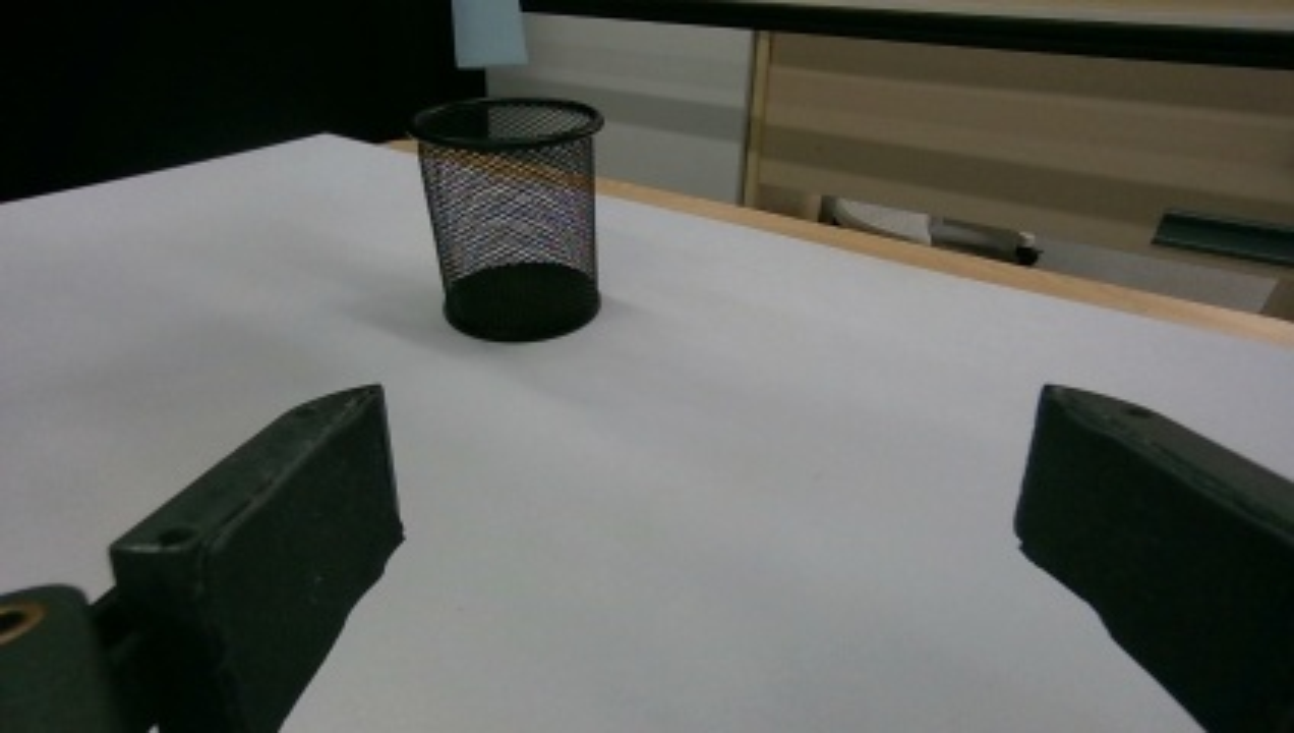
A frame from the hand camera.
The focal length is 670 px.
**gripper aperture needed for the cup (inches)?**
roughly 2.9 inches

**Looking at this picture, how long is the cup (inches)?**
roughly 4.9 inches

